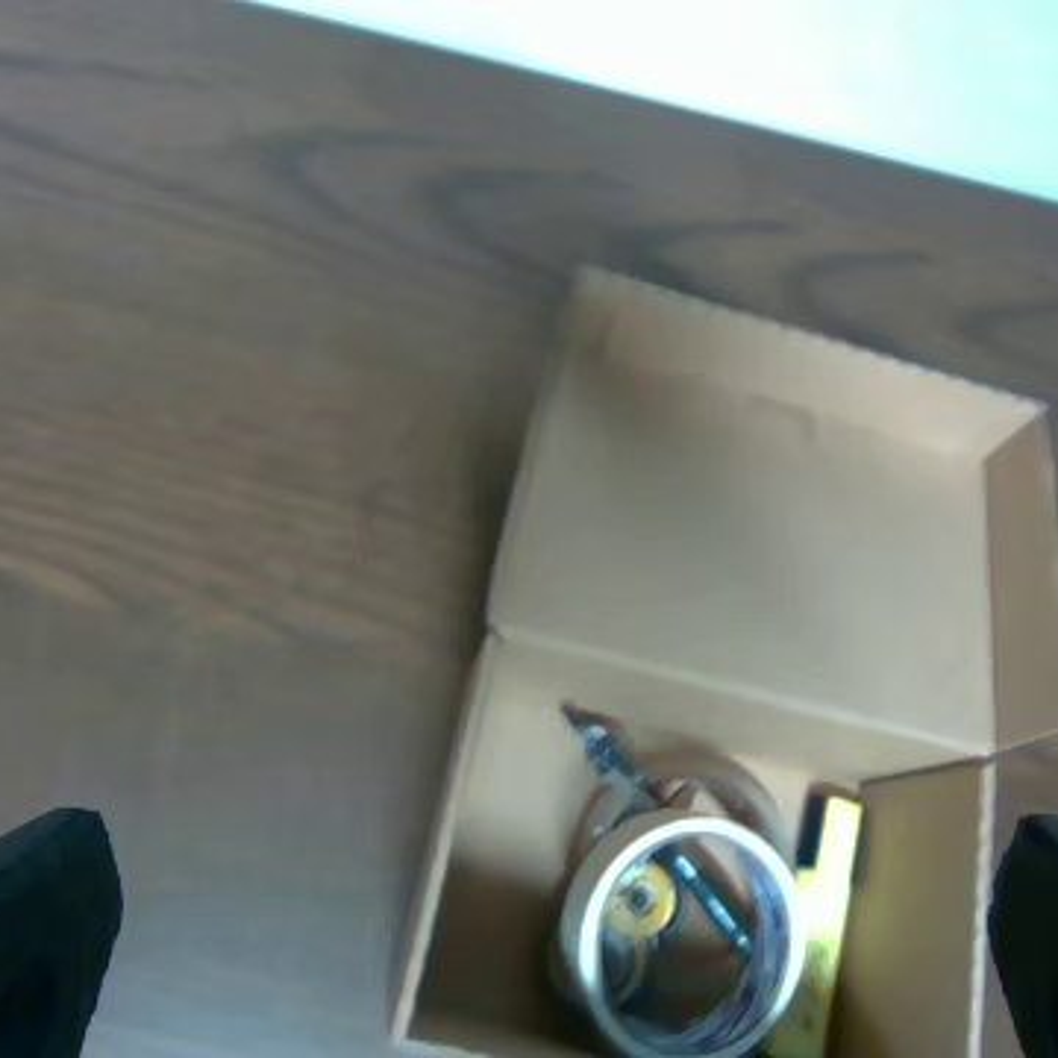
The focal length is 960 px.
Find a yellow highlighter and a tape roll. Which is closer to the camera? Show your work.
Yellow highlighter: pixel (830, 818), depth ≈ 41.6 cm
Tape roll: pixel (771, 950), depth ≈ 37.0 cm
Comparison: 37.0 < 41.6
Closer to the camera: tape roll
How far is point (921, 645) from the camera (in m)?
0.36
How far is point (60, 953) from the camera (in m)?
0.09
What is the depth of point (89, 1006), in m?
0.10
